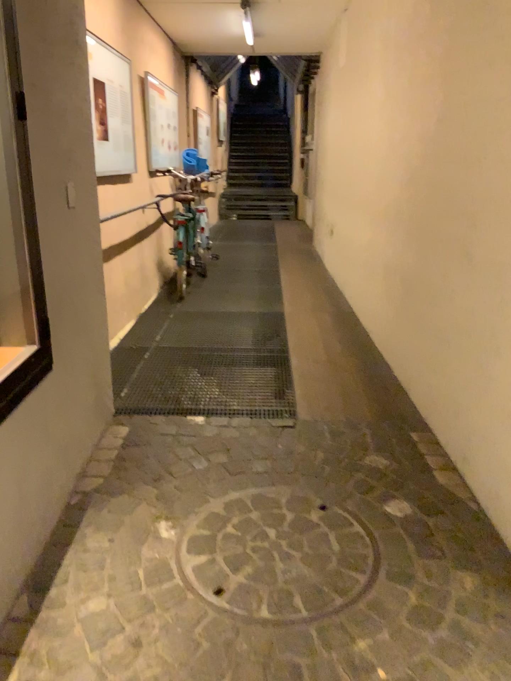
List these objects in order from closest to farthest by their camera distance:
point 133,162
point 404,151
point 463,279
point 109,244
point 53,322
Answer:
point 53,322, point 463,279, point 404,151, point 109,244, point 133,162

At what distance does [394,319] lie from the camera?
11.5ft

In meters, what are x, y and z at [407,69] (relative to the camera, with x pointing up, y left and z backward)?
(1.52, -0.88, -3.25)

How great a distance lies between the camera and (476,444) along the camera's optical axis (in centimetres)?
217

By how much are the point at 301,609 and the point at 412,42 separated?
295 cm

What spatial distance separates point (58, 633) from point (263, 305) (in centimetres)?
365

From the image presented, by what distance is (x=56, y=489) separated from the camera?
1.93 m

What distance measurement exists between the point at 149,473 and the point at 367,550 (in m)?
0.93

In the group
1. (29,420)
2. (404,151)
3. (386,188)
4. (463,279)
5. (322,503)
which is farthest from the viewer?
(386,188)

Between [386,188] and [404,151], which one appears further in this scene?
[386,188]

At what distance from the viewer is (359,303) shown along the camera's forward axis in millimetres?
4656

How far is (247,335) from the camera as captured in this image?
13.6 feet

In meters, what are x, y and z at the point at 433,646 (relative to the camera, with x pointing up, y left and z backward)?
(-0.83, -0.47, -1.50)

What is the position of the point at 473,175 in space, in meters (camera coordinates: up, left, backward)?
(0.62, -0.86, -2.21)

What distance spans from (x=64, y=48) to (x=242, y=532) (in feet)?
5.68

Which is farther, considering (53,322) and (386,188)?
(386,188)

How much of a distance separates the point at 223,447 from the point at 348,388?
0.96m

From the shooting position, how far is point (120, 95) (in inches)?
159

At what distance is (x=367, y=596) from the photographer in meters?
1.66

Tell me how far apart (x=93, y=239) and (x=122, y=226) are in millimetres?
2118

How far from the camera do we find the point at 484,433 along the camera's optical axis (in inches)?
82.6

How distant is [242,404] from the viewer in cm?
298

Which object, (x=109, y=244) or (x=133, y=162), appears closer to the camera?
(x=109, y=244)
